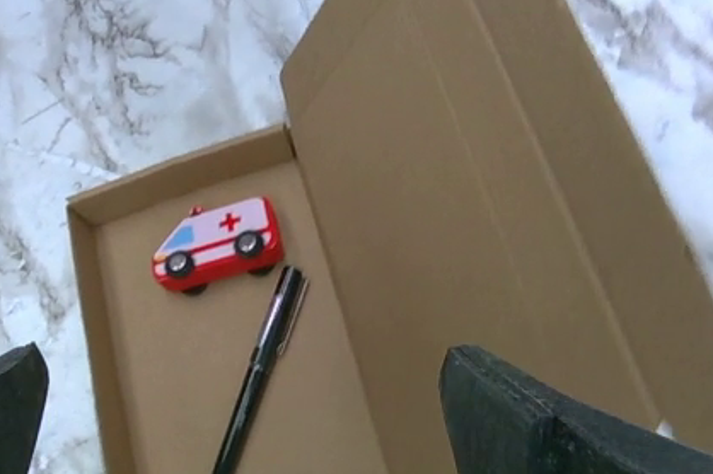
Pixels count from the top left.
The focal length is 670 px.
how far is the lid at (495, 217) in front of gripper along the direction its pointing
0.08 meters

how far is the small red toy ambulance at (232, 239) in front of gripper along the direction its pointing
0.16 meters

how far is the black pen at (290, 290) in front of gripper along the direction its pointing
0.14 meters

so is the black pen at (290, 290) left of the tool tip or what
No

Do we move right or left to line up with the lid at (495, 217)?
Right

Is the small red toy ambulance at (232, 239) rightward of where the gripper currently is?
No

